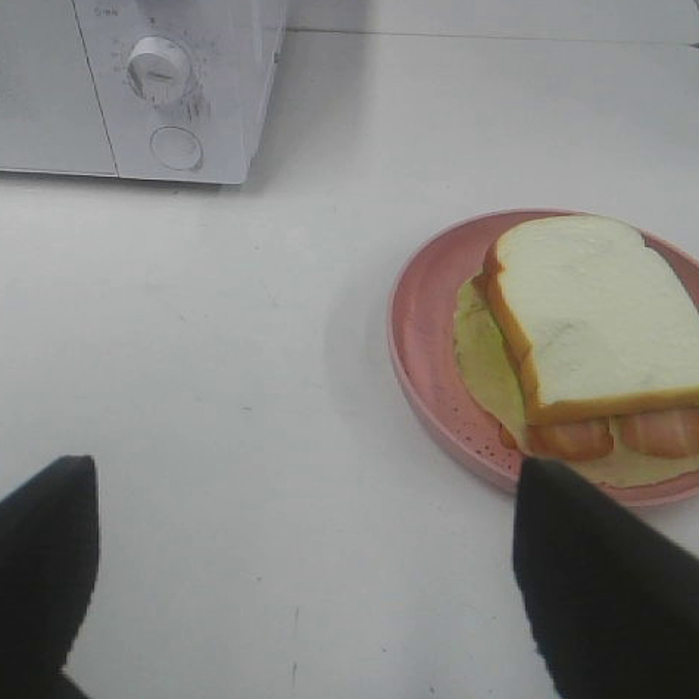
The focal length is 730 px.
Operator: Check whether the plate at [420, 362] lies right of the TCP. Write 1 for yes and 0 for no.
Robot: 1
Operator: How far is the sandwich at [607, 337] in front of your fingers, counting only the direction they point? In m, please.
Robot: 0.253 m.
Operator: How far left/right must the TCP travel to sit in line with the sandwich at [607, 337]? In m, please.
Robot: Right: 0.160 m.
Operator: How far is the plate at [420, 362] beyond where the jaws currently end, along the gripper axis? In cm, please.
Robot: 29.0 cm.
